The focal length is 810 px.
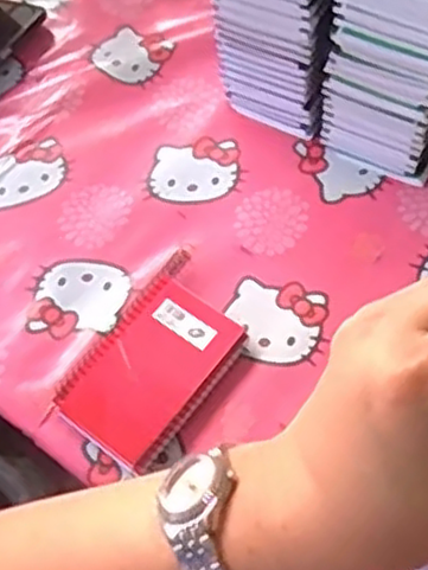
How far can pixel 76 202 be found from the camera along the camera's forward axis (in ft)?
2.350

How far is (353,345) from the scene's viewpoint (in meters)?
0.231

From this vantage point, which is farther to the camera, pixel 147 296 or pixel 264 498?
pixel 147 296

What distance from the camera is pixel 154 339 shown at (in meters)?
0.624

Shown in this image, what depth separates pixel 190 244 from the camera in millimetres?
678

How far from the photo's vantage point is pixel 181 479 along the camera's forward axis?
0.941 ft

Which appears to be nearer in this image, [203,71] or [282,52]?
[282,52]

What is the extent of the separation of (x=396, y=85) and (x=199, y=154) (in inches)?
7.83

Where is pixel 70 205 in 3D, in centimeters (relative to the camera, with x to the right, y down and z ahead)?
(-12.7, -7.1, 71.5)

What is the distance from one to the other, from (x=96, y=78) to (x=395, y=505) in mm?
634

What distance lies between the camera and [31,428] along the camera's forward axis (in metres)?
0.618

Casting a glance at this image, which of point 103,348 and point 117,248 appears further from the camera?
point 117,248

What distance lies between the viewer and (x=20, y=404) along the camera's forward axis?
63.1 centimetres

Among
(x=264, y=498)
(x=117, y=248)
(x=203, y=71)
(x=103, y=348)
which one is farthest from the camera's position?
(x=203, y=71)

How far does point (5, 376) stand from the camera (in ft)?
2.109

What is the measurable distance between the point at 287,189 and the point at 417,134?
0.122 m

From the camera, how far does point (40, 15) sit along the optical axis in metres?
0.817

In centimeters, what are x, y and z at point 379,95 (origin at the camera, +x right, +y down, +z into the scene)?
(13.2, -15.1, 63.0)

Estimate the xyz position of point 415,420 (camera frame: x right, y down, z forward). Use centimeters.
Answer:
(5.3, 3.5, 21.5)

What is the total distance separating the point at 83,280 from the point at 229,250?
0.406 ft

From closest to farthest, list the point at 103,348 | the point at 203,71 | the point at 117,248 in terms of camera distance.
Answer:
1. the point at 103,348
2. the point at 117,248
3. the point at 203,71

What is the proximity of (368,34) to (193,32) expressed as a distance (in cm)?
26.5

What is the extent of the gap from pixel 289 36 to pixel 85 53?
265 mm
